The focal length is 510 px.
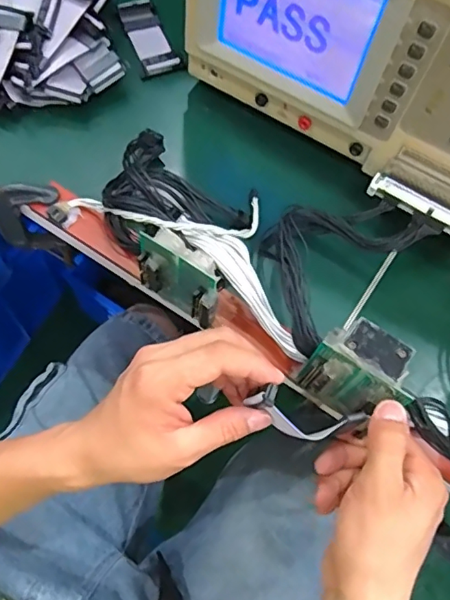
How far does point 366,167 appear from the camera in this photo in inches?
18.07

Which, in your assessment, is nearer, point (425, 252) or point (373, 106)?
point (373, 106)

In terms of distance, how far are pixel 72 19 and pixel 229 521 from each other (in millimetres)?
485

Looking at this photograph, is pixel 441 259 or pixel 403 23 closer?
pixel 403 23

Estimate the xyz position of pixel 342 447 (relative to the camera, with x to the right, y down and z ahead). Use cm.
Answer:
(8.1, 10.2, 35.4)

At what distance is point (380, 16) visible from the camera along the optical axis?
36.4 centimetres

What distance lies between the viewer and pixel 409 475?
0.313m

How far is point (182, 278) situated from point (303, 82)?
0.194 meters

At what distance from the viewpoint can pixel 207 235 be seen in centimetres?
39.8

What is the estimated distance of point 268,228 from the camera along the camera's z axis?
1.443 ft

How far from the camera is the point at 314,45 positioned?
40.8cm

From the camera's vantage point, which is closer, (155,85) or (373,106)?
(373,106)

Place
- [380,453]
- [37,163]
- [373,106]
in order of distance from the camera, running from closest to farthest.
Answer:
[380,453] → [373,106] → [37,163]

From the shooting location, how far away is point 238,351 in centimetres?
31.3

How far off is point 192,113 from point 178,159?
6.1 cm

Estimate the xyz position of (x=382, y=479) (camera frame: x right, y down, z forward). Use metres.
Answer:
(0.090, 0.103, 0.292)

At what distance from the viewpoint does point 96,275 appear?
3.738 feet

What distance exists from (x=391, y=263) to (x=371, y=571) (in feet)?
0.831

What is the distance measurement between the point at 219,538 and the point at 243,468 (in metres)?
0.081

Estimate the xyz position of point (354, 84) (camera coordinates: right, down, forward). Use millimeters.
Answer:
(96, -160, 410)

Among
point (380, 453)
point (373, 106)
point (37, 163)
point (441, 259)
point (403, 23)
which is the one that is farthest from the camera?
point (37, 163)

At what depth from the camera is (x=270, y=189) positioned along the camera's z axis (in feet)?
1.514

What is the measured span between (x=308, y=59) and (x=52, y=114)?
0.771ft
